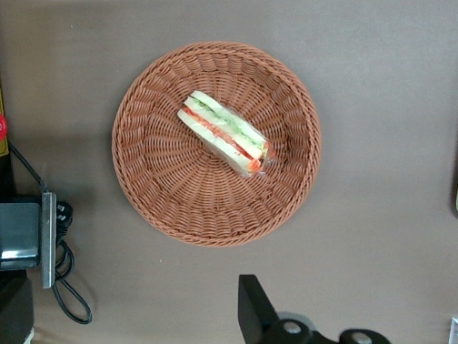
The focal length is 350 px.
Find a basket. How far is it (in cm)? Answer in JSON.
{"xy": [149, 182], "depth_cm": 55.1}
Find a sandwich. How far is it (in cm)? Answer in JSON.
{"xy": [224, 132], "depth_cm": 44.8}
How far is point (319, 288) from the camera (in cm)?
59.5
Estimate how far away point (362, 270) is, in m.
0.58
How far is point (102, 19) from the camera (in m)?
0.53
